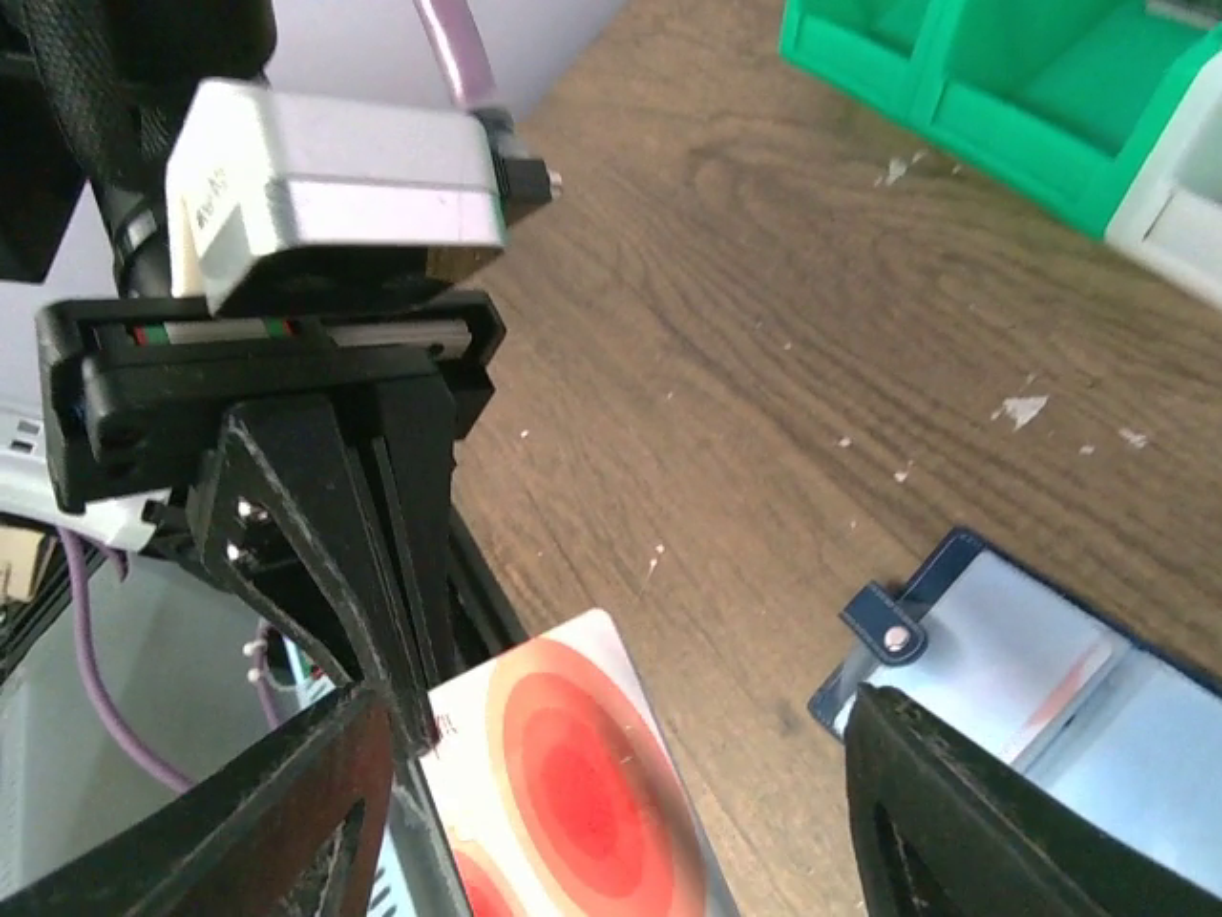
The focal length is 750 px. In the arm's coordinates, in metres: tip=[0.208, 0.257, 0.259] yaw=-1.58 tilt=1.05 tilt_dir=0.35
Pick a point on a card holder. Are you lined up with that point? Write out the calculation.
Card holder: at (1110, 725)
Where the gripper would land if lowered straight down: (688, 747)
Offset right in the picture ≈ 0.057 m
Offset up in the picture ≈ 0.028 m
Picture right, in the arm's axes = (cos(yaw), sin(yaw)) = (cos(-1.58), sin(-1.58)) = (-0.009, -1.000)
Picture up, in the arm's axes = (-sin(yaw), cos(yaw)) = (1.000, -0.009)
Move = offset right · picture right + offset up · picture up = 0.057 · (-0.009, -1.000) + 0.028 · (1.000, -0.009) = (0.027, -0.057) m
Target = tip + move = (0.208, 0.257) + (0.027, -0.057) = (0.235, 0.200) m
Distance to move = √(0.027² + (-0.057)²) = 0.063 m
Lined up (within 0.02 m)? 0.063 ≥ 0.02, so no
